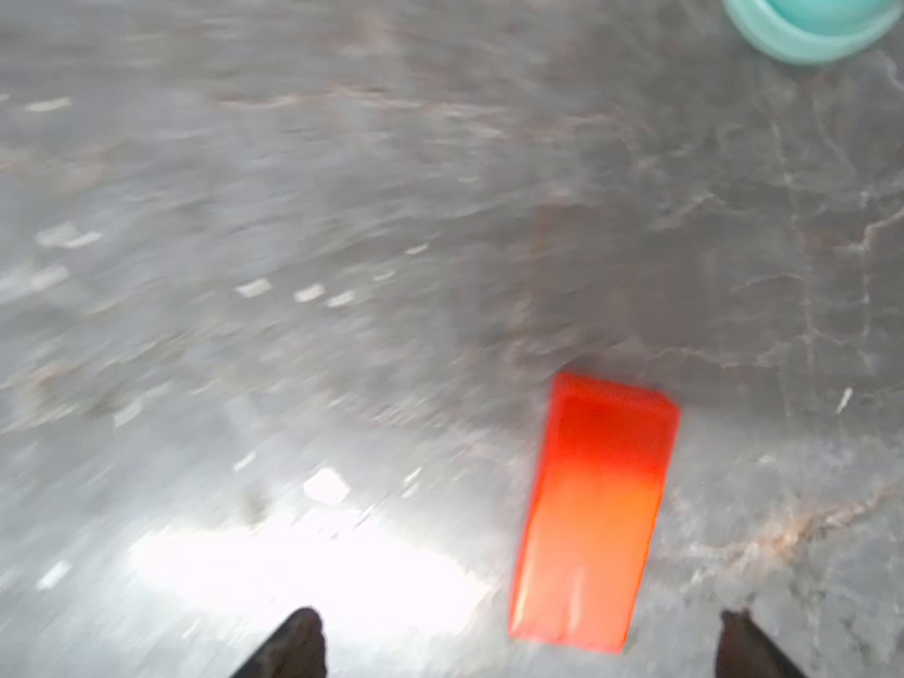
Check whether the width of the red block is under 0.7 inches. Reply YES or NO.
NO
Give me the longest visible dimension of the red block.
It measures roughly 2.3 inches.
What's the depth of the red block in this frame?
About 4.8 inches from the camera.
